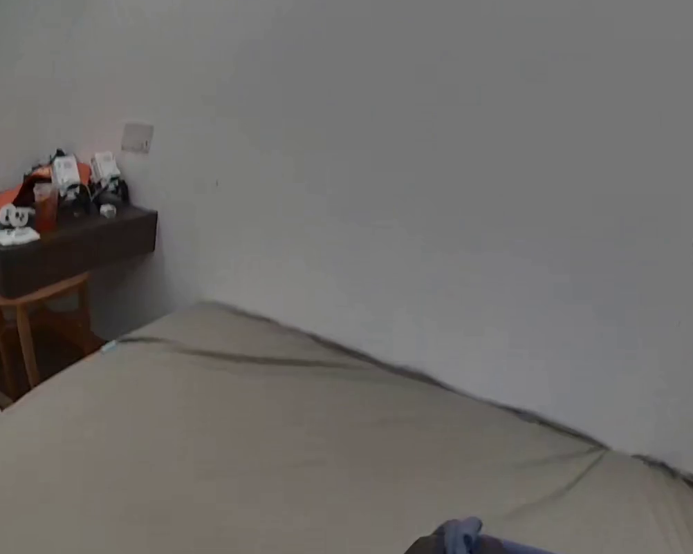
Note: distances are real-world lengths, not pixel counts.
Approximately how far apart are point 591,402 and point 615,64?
3.105 feet

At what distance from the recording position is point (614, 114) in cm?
78.2

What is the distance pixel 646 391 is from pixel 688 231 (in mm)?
482

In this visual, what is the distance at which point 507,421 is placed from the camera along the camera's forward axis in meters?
0.962

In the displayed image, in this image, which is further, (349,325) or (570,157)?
(349,325)

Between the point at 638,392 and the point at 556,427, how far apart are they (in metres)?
0.274

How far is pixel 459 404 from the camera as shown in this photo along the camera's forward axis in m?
1.000

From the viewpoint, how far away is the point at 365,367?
1.092 meters

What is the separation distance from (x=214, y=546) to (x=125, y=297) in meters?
1.283

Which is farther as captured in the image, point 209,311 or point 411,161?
point 209,311

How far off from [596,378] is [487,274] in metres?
0.435

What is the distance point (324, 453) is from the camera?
0.734 m

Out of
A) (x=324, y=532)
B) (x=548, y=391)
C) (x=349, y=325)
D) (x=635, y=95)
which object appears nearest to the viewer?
(x=324, y=532)

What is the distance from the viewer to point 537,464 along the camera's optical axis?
31.27 inches

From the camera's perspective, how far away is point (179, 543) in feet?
1.572

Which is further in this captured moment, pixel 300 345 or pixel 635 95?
pixel 300 345

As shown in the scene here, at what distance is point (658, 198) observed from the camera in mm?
770

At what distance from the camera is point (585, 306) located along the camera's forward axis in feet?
2.920

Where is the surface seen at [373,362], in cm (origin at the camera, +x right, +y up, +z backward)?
(7.7, -24.8, -113.5)

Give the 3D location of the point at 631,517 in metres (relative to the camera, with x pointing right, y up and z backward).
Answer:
(0.654, -0.555, -0.624)

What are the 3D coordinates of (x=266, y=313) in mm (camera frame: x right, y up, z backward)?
(-256, -109, -1257)

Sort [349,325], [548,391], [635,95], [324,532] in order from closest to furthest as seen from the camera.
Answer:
[324,532]
[635,95]
[548,391]
[349,325]

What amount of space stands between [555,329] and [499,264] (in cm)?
23.4
